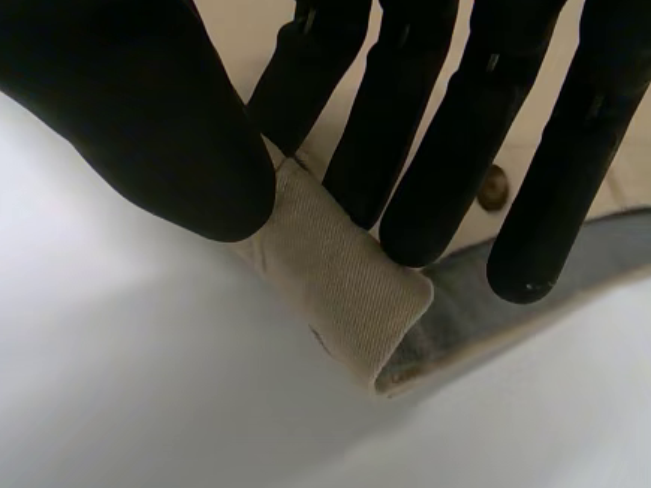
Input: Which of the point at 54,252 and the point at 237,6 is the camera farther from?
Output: The point at 237,6
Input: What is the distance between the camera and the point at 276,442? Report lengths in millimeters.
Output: 253 millimeters
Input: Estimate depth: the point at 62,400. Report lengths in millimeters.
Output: 241 millimeters
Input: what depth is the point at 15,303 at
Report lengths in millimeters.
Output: 249 millimeters
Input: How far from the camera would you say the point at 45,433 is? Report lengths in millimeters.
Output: 235 millimeters
